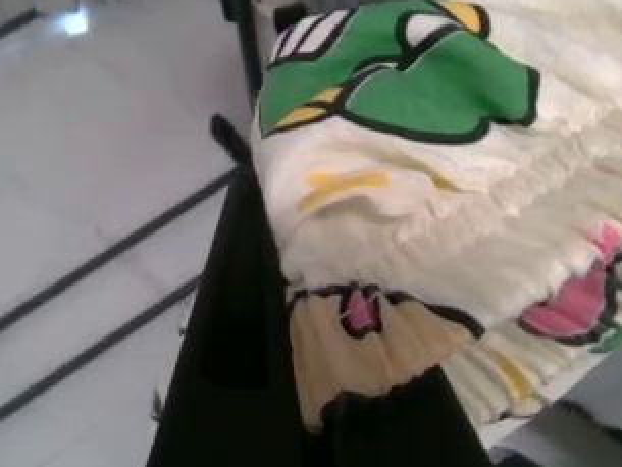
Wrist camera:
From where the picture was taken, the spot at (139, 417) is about 40 inches away.
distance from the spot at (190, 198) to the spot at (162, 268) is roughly 6 inches
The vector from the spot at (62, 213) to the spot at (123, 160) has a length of 6 inches.
